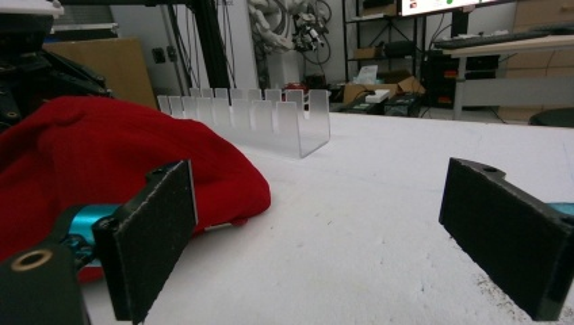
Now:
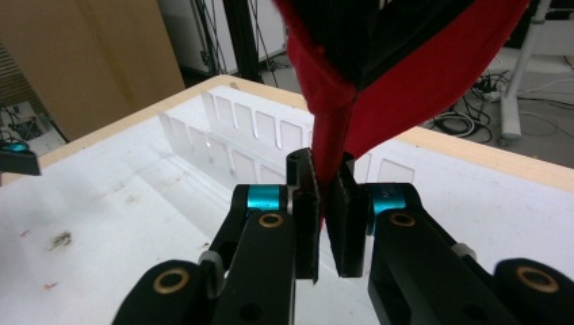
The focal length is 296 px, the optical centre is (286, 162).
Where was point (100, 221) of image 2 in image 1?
hidden
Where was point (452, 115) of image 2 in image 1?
hidden
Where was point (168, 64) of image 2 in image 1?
hidden
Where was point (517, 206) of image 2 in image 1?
[404, 127]
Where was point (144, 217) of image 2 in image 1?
hidden
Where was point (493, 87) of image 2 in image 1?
hidden
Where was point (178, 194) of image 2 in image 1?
hidden
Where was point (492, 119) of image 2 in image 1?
hidden
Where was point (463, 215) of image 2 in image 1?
[370, 133]
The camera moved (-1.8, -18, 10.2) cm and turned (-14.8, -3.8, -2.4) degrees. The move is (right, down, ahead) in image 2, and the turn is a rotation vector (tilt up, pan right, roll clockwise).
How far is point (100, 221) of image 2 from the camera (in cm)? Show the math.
In image 1: hidden, so can't triangulate
Depth by eye ≈ 31.4 cm
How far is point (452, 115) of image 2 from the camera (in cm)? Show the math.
In image 1: hidden, so can't triangulate
Depth by eye ≈ 150.2 cm
